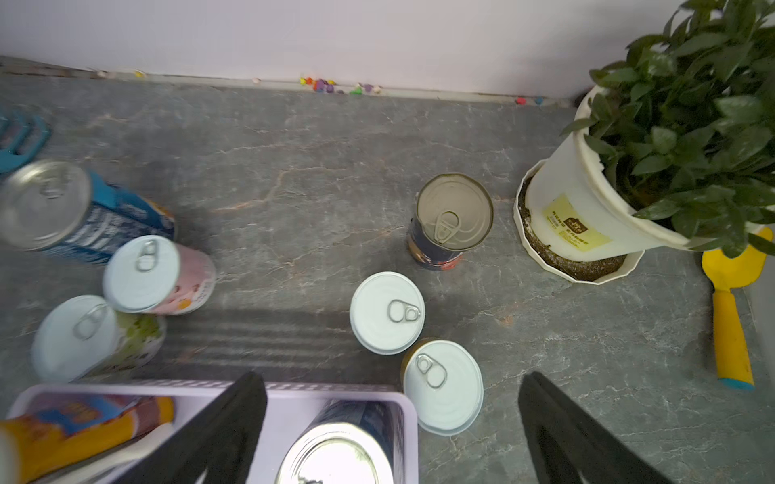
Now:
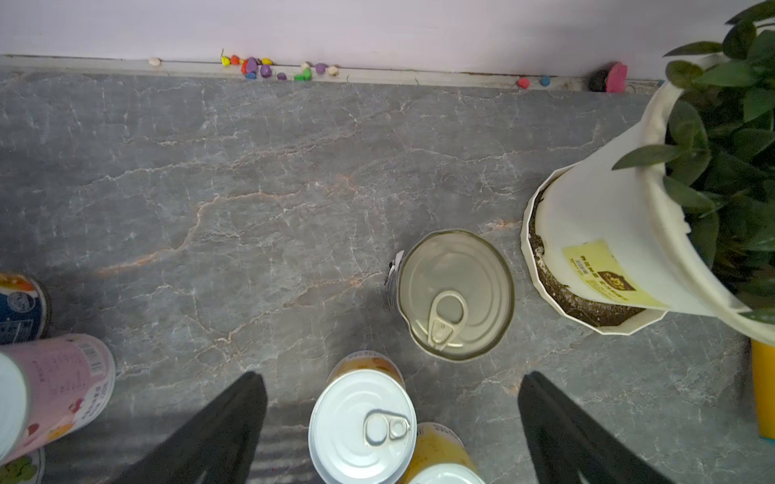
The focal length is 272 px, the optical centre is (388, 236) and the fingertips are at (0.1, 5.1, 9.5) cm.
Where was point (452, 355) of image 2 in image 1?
[450, 249]
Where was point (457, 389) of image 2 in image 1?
[459, 316]
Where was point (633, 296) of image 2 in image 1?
[588, 237]
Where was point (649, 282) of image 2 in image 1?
[591, 216]
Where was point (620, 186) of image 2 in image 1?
[568, 150]
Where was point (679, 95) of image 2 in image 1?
[602, 91]
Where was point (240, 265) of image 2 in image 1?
[304, 214]
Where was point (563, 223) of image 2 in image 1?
[541, 191]
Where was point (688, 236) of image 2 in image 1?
[603, 171]
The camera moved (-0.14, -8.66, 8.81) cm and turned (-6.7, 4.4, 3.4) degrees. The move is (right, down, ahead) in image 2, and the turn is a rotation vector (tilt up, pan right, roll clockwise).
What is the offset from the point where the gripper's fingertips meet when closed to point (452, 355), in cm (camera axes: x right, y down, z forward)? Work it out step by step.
Same point in image 1: (450, 249)
Lens distortion: small
With the camera's turn undone = (450, 249) rotated by (6.7, -4.4, -3.4) degrees = (428, 214)
Disparity in y = 214 − 355 = -141 px
Pixels from centre = 214 − 236 = -22 px
Depth = (focal length × move down − pixels from centre × move ahead) / disparity = (272 × (-8.66) − (-22) × 8.81) / (-141) = (-2355.52 − (-193.82)) / (-141) = -2161.7 / (-141) = 15.3 cm
Right of the camera ≈ 3.6 cm
Down from the camera ≈ 6.3 cm
Offset = (right, down, depth) − fingertips = (3.6, 6.3, 15.3) − (0.1, 5.1, 9.5) = (3.5, 1.2, 5.8) cm
Between the fingers? no
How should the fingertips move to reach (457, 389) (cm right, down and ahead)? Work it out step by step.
Same point in image 1: (459, 316)
Lens distortion: small
With the camera's turn undone = (459, 316) rotated by (6.7, -4.4, -3.4) degrees = (439, 278)
Disparity in y = 278 − 389 = -111 px
Pixels from centre = 278 − 236 = 42 px
Depth = (focal length × move down − pixels from centre × move ahead) / disparity = (272 × (-8.66) − 42 × 8.81) / (-111) = (-2355.52 − 370.02) / (-111) = -2725.54 / (-111) = 24.6 cm
Right of the camera ≈ 6.3 cm
Down from the camera ≈ 13.0 cm
Offset = (right, down, depth) − fingertips = (6.3, 13.0, 24.6) − (0.1, 5.1, 9.5) = (6.2, 7.9, 15.1) cm
Between the fingers? no
